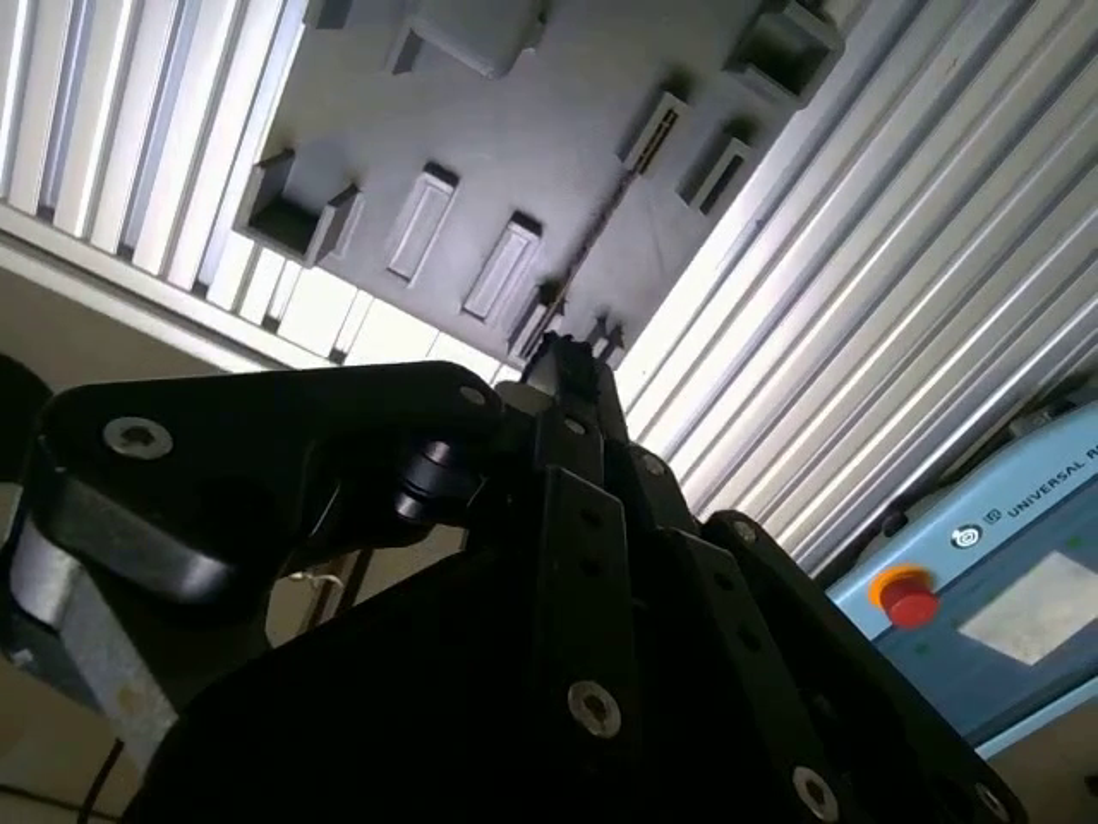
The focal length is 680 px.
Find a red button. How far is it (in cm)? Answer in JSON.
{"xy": [910, 601], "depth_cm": 38.5}
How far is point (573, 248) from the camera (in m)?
0.341
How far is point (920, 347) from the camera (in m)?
0.373
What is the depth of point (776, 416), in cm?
39.6
